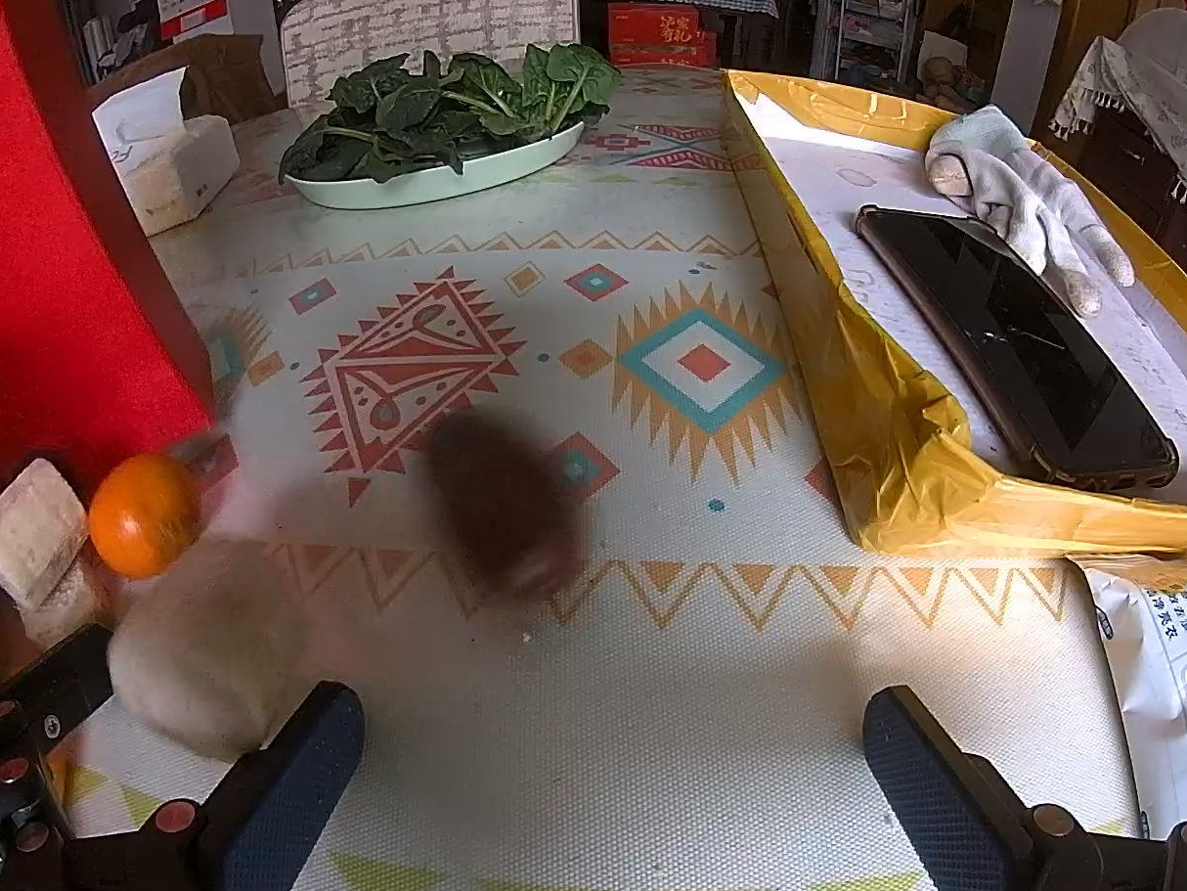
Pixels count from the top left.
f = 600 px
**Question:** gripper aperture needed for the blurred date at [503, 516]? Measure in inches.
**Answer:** 1.4 inches.

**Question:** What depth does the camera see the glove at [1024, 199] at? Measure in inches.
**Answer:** 8.4 inches.

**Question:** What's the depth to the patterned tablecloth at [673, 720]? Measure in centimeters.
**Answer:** 11.3 centimeters.

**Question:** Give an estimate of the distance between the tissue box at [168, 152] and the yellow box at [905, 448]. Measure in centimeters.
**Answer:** 39.8 centimeters.

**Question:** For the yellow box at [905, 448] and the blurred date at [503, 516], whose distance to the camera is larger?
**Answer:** The blurred date.

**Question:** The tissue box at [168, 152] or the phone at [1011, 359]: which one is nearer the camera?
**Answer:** The phone.

